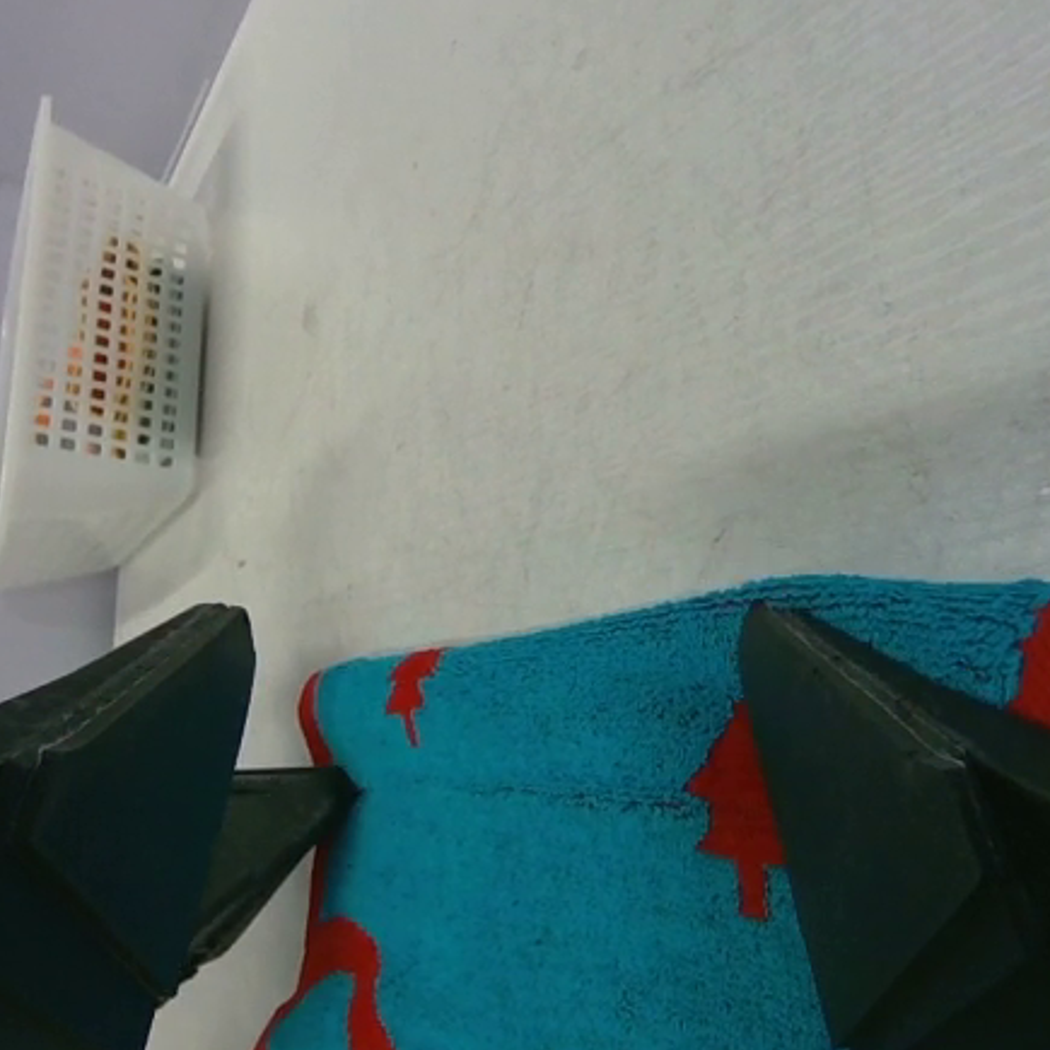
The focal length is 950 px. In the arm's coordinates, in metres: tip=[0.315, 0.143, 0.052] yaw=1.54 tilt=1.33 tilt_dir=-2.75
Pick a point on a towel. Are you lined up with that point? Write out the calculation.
Towel: pixel (553, 894)
Where the gripper would land if it went straight down: (670, 625)
Offset right in the picture ≈ -0.037 m
Offset up in the picture ≈ -0.051 m
Picture right, in the arm's axes = (cos(yaw), sin(yaw)) = (cos(1.54), sin(1.54)) = (0.031, 1.000)
Picture up, in the arm's axes = (-sin(yaw), cos(yaw)) = (-1.000, 0.031)
Move = offset right × picture right + offset up × picture up = -0.037 × (0.031, 1.000) + (-0.051) × (-1.000, 0.031) = (0.050, -0.039) m
Target = tip + move = (0.315, 0.143) + (0.050, -0.039) = (0.365, 0.104) m
Distance to move = √(0.050² + (-0.039)²) = 0.063 m
Lined up (within 0.02 m)? 0.063 ≥ 0.02, so no
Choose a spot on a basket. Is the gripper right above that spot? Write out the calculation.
Basket: pixel (97, 389)
Where the gripper would land if it went straight down: (670, 625)
Offset right in the picture ≈ -0.411 m
Offset up in the picture ≈ 0.155 m
Picture right, in the arm's axes = (cos(yaw), sin(yaw)) = (cos(1.54), sin(1.54)) = (0.031, 1.000)
Picture up, in the arm's axes = (-sin(yaw), cos(yaw)) = (-1.000, 0.031)
Move = offset right × picture right + offset up × picture up = -0.411 × (0.031, 1.000) + 0.155 × (-1.000, 0.031) = (-0.168, -0.406) m
Target = tip + move = (0.315, 0.143) + (-0.168, -0.406) = (0.147, -0.263) m
Distance to move = √((-0.168)² + (-0.406)²) = 0.439 m
Lined up (within 0.02 m)? 0.439 ≥ 0.02, so no
